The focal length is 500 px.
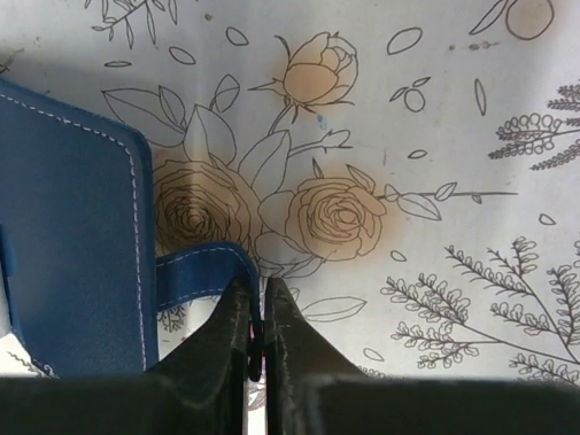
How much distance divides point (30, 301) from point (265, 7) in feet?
0.388

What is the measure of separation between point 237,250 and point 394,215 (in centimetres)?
4.5

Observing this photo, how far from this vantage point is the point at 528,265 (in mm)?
133

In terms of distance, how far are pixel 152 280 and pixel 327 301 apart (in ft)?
0.183

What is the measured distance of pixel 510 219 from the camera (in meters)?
0.128

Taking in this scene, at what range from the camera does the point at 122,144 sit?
0.342ft

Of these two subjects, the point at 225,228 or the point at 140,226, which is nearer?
the point at 140,226

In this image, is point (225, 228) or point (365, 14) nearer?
point (365, 14)

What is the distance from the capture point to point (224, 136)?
13.4cm

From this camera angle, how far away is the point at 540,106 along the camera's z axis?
0.378 ft

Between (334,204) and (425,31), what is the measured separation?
4.8 cm

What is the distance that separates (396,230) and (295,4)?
63 millimetres

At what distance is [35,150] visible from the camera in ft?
0.413

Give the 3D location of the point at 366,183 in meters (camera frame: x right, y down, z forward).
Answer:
(0.020, -0.009, 0.132)

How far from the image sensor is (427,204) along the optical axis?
0.131 metres

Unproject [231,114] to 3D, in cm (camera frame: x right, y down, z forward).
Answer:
(-1.6, -2.7, 13.1)

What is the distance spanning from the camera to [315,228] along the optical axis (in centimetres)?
14.1

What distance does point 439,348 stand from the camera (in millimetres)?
150

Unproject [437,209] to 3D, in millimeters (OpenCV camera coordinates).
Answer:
(38, -2, 131)

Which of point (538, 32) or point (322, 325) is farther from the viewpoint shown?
point (322, 325)

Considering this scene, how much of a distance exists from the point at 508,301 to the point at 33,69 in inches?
5.78
